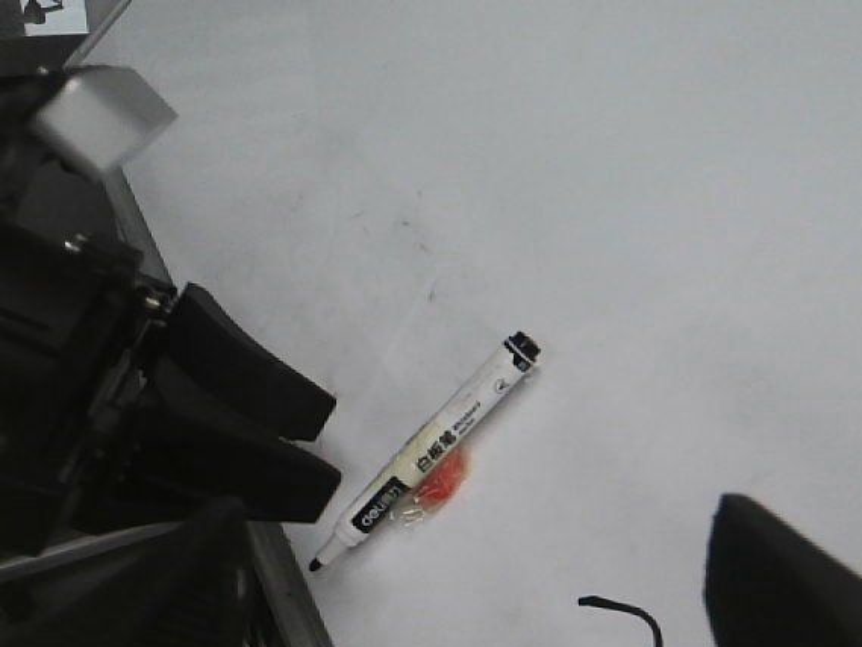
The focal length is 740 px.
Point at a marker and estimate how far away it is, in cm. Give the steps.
Location: (512, 359)
Endpoints: (310, 569), (532, 341)
Size in pixels = sqrt((532 - 310)^2 + (569 - 341)^2) = 318 px
Real size: about 13.5 cm
Depth = focal length * real size / size in pixels = 740 * 13.5 / 318 = 31.4 cm
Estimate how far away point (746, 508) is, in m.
0.11
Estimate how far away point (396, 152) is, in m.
0.41
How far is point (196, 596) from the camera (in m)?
0.10
